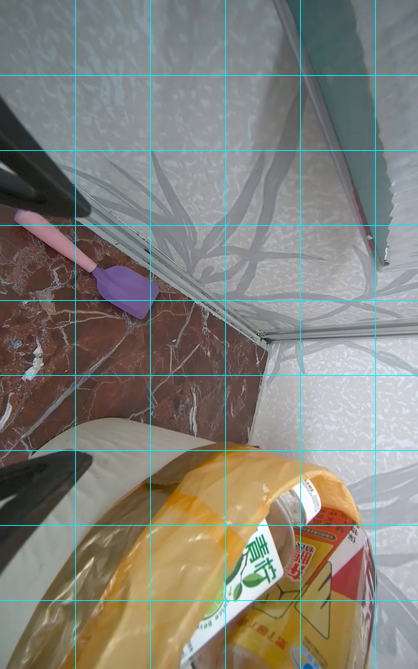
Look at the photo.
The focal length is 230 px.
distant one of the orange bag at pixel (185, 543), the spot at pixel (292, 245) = the spot at pixel (292, 245)
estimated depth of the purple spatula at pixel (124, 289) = 15.1 in
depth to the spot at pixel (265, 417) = 24.4 in
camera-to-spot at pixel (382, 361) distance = 20.0 in
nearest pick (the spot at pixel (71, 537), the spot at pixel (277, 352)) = the spot at pixel (71, 537)
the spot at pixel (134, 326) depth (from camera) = 16.1 in
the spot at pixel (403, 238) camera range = 13.4 in
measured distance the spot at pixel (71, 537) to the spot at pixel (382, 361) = 22.3 in
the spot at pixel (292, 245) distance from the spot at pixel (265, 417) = 17.0 in
